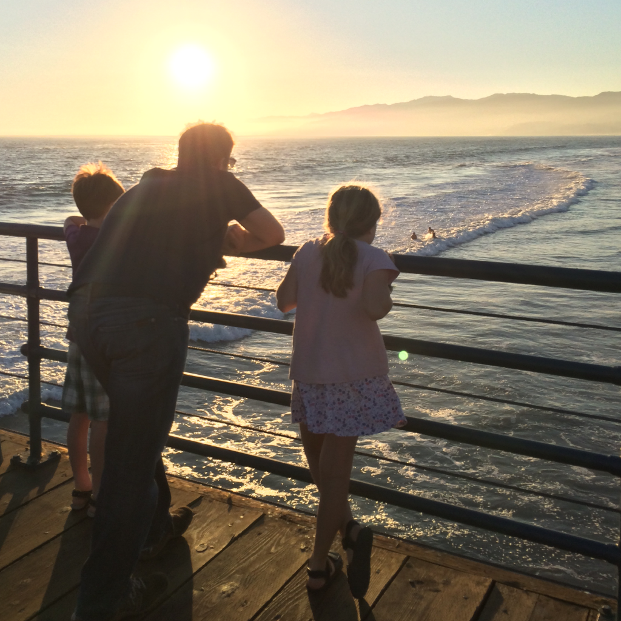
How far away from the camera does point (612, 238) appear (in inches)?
659

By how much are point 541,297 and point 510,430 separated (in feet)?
16.1

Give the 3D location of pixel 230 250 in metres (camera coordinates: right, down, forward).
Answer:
(-0.26, -0.19, 2.15)

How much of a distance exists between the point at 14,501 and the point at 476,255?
46.4 ft

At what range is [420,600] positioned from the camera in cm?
223

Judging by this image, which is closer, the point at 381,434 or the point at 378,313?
the point at 378,313

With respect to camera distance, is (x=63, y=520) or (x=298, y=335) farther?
(x=63, y=520)

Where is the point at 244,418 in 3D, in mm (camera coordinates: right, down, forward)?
(-579, 952, 5910)

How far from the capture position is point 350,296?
2053 millimetres

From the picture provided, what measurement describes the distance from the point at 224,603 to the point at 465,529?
2.53 m

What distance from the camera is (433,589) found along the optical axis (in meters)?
2.29

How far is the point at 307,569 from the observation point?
7.67 ft

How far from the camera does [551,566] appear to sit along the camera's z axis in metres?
3.92

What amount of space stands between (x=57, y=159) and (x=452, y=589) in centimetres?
6981

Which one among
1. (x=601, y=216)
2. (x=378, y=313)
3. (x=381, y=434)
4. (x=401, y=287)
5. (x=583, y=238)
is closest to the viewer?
(x=378, y=313)

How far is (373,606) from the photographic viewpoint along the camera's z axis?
2.21 meters

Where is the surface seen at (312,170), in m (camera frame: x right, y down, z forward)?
(0.12, -11.13, 53.50)

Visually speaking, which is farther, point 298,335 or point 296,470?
point 296,470

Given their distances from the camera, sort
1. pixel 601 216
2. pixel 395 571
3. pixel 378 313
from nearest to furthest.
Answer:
pixel 378 313 → pixel 395 571 → pixel 601 216

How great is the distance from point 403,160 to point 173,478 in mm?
71362

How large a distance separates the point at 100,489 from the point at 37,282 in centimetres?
141

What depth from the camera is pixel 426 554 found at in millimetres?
2477

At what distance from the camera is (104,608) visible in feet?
6.46
